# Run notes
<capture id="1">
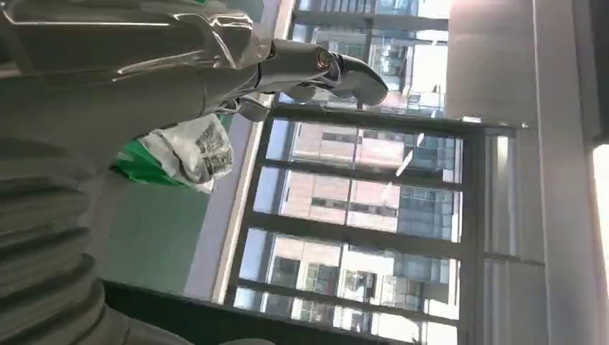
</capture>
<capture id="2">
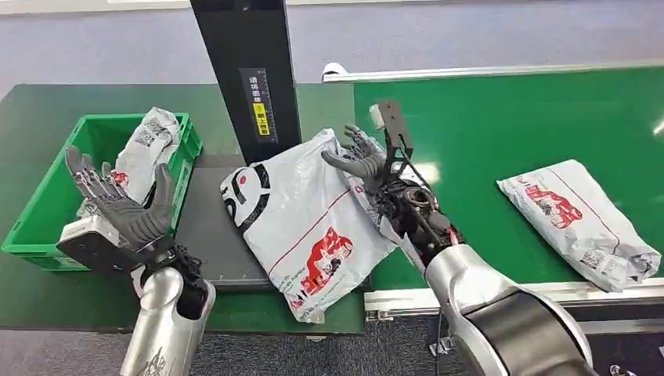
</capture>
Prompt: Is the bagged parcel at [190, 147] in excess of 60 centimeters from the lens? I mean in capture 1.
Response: No

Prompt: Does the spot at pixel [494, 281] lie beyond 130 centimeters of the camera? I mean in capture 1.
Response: Yes

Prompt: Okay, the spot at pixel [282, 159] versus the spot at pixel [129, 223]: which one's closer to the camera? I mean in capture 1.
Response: The spot at pixel [129, 223]

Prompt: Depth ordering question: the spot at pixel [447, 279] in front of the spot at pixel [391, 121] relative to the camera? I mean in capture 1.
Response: Yes

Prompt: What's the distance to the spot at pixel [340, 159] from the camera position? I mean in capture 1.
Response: Around 208 centimeters

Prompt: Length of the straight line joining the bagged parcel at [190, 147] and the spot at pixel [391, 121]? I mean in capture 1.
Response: Around 186 centimeters

